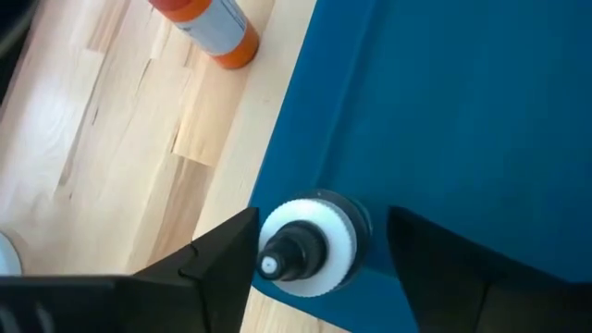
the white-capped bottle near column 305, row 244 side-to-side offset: Left 0.8 cm
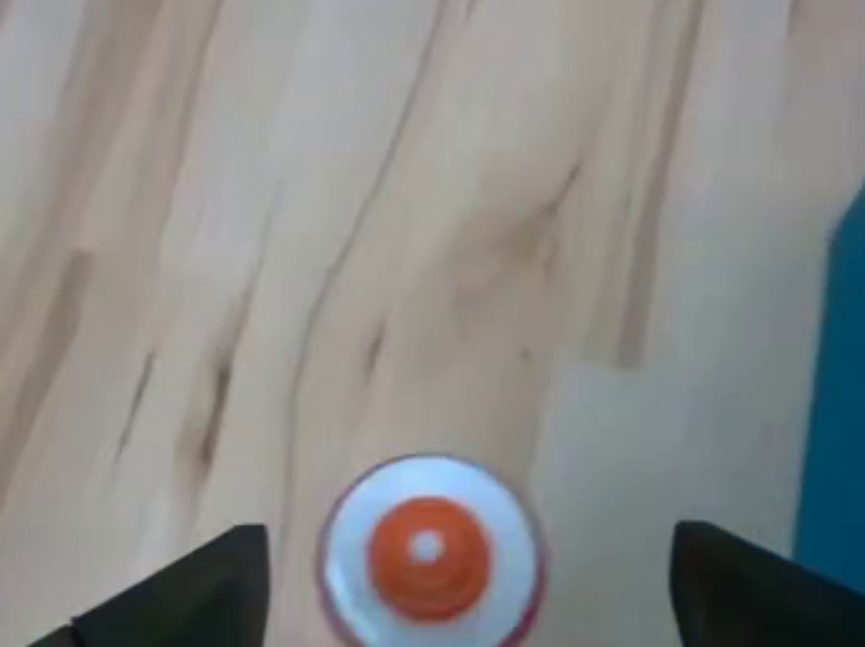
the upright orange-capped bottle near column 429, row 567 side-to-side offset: Left 0.7 cm
